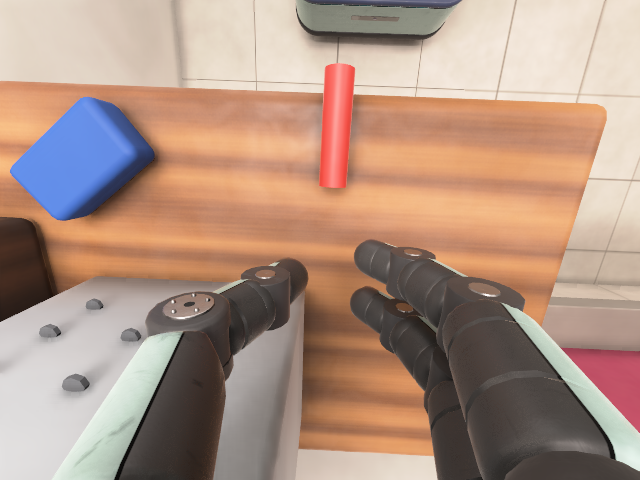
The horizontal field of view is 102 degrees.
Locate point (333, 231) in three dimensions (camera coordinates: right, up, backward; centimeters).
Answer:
(1.3, 0.8, -25.1)

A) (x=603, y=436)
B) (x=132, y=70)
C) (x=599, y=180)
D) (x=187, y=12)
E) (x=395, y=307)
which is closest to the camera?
(x=603, y=436)

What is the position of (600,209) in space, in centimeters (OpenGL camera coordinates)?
(116.1, 12.6, -107.5)

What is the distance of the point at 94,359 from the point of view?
0.157 meters

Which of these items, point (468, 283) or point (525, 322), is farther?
point (468, 283)

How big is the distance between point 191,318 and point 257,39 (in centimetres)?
114.8

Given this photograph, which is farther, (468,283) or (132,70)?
(132,70)

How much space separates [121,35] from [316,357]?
0.938 metres

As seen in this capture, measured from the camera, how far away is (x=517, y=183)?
0.770ft

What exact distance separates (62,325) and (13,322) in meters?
0.037

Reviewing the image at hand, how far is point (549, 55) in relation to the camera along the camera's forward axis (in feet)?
3.050

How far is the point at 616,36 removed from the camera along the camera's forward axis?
0.910 m

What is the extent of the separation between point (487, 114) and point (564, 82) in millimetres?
1152

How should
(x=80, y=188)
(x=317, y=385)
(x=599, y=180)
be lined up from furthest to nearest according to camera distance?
(x=599, y=180) > (x=317, y=385) > (x=80, y=188)

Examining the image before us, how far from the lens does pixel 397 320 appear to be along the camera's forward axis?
0.418ft

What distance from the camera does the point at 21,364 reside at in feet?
0.495

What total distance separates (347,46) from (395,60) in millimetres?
181

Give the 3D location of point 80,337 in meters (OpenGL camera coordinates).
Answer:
(-0.161, -0.066, -0.175)

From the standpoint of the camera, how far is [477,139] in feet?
0.740

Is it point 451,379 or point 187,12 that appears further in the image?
point 187,12

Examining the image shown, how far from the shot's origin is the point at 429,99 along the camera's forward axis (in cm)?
22.3

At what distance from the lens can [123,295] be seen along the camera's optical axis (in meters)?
0.231

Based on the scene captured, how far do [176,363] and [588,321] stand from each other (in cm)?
90.1
